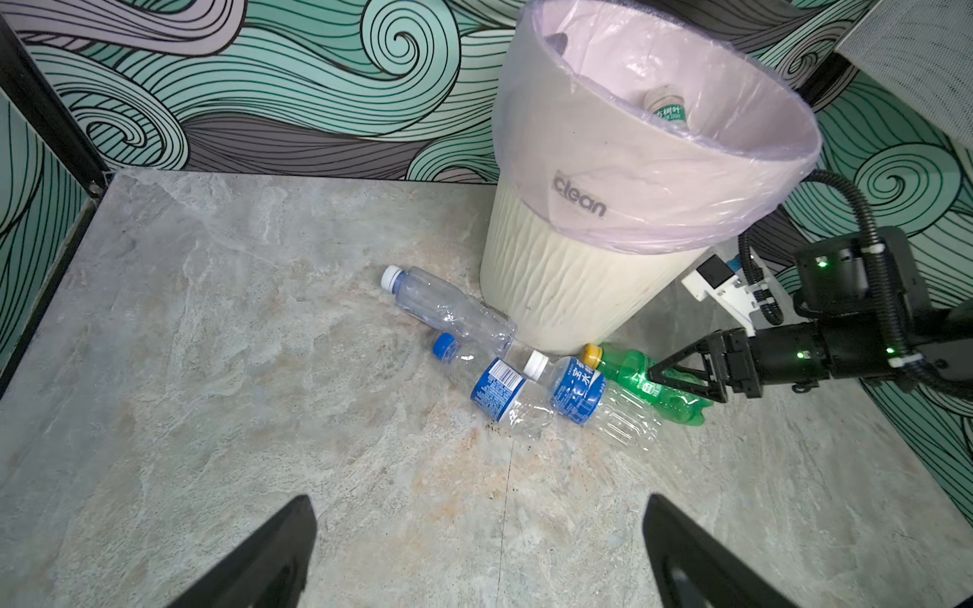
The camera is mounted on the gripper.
Should the end effector go left or right so it's aligned with the green bottle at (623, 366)? Answer: Right
What's the left-right separation from the fingertips to the white cap at (538, 359) in mm? No need to be exact. Write numbers in words. Answer: Seventy-five millimetres right
From the tips of the fingers, how far forward along the approach axis is the green bottle in mm? No need to be exact. Write numbers in words. Answer: Two hundred ninety-nine millimetres
how much further does the gripper need to advance to be level with the white cap at (538, 359)
Report lengths in mm. No need to be exact. Write numbers in words. Answer: Two hundred eighty millimetres
